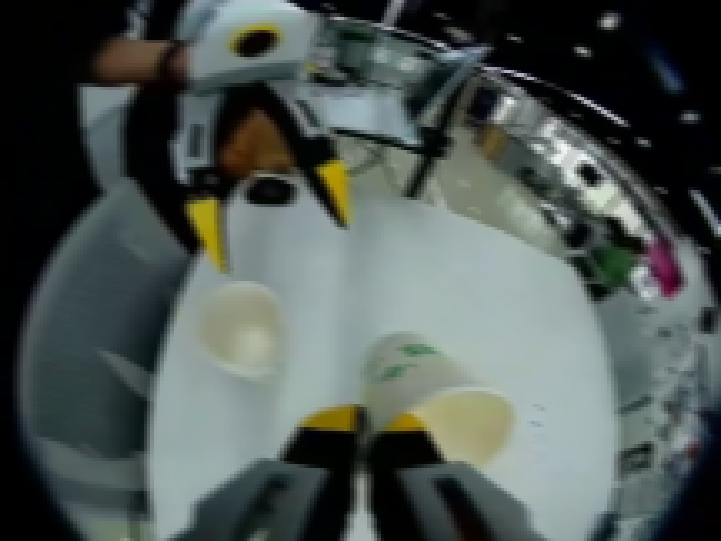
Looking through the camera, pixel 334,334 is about 0.307 m away.
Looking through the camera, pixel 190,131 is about 0.098 m away.
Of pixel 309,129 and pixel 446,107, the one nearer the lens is pixel 309,129.
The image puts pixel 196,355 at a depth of 0.237 m.
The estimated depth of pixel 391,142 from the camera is 0.363 m.
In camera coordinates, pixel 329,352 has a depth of 0.292 m.
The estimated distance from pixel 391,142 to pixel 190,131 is 0.350 m.
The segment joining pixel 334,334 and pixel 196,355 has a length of 0.186 m.
